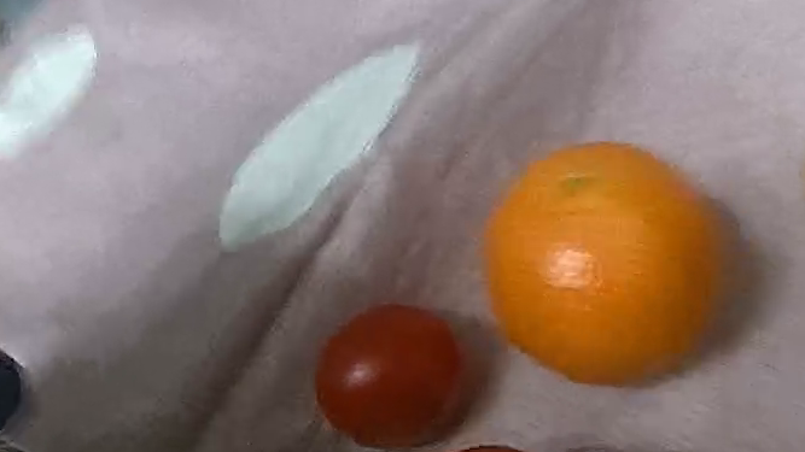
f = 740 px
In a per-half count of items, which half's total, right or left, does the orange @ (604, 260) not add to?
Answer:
left
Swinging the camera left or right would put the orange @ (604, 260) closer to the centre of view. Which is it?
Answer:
right
